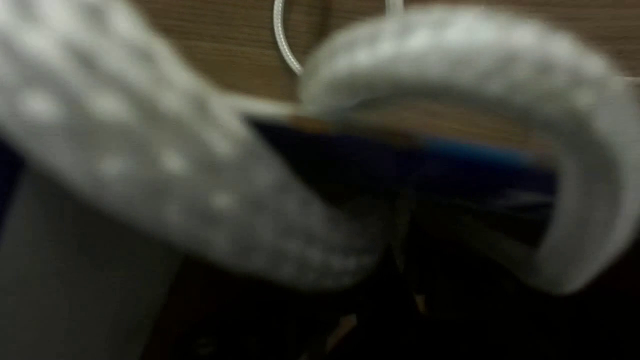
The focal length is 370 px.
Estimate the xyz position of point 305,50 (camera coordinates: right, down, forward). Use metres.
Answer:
(-0.010, -0.086, 0.240)

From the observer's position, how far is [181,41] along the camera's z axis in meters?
0.241

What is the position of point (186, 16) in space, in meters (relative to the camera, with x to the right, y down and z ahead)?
(-0.087, -0.106, 0.236)

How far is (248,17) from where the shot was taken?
0.235 metres

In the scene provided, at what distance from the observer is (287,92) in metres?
0.251

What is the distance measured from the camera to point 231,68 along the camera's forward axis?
247mm

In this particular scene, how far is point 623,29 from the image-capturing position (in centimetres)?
22.8

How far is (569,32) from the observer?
9.05 inches

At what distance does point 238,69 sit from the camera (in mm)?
247

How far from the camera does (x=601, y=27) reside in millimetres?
228

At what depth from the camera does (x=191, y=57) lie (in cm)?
24.5

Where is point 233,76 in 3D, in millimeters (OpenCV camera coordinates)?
(-59, -72, 248)
